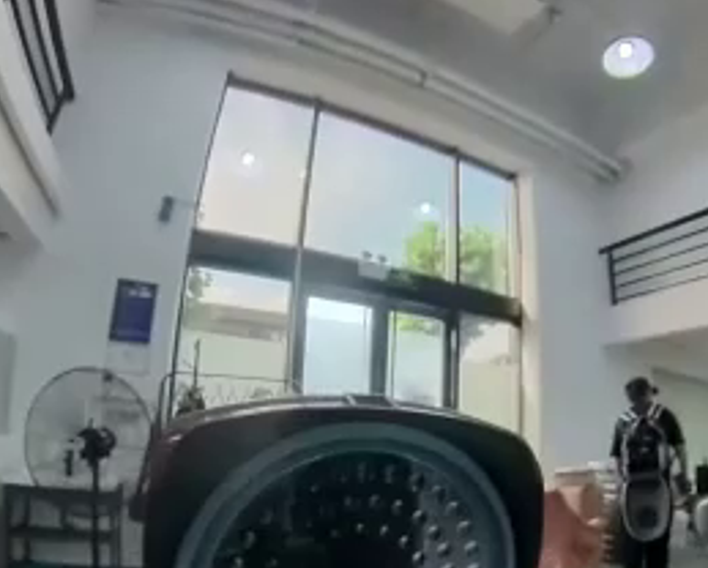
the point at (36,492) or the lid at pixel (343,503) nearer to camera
the lid at pixel (343,503)
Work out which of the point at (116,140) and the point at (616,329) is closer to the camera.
the point at (116,140)
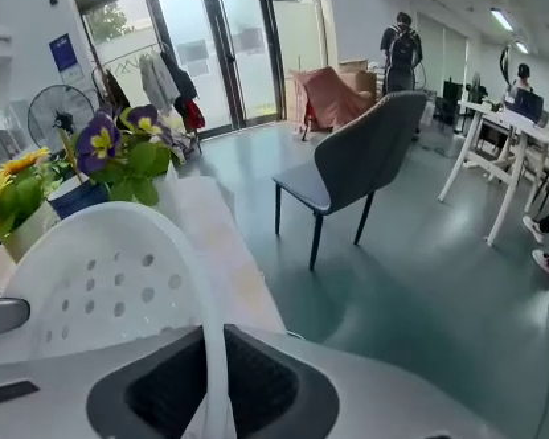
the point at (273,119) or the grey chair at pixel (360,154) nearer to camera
the grey chair at pixel (360,154)
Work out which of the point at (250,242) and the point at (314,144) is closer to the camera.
the point at (250,242)
